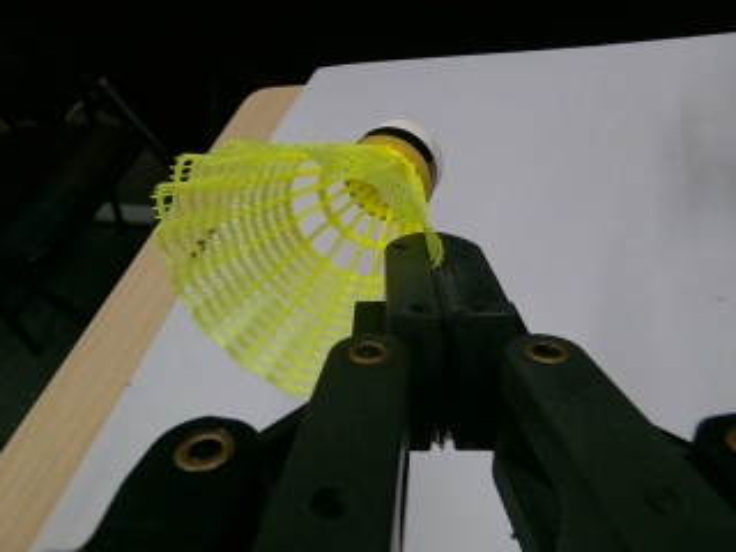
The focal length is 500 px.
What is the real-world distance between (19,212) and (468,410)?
1.146 m

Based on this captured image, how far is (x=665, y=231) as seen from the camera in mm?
321

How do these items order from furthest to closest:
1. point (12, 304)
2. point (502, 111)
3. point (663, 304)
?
point (12, 304), point (502, 111), point (663, 304)

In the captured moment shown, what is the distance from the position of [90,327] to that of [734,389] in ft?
1.562

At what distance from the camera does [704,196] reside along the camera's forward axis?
328mm

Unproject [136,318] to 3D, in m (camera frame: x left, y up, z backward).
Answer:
(0.196, -0.036, -0.435)

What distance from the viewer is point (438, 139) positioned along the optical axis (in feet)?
1.437

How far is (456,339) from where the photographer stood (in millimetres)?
82

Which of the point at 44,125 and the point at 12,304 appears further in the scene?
the point at 12,304

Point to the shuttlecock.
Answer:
(288,247)

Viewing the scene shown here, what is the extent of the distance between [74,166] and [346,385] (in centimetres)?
117.1

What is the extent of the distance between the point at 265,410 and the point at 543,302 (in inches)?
7.53

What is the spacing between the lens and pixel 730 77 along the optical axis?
387 millimetres

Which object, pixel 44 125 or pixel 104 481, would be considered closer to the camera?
pixel 104 481

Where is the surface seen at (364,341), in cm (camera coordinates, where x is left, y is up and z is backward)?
(0.0, -1.0, -7.6)

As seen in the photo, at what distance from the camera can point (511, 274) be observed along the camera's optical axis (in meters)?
0.334

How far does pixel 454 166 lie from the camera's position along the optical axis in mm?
412

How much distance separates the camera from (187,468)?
5.9 cm
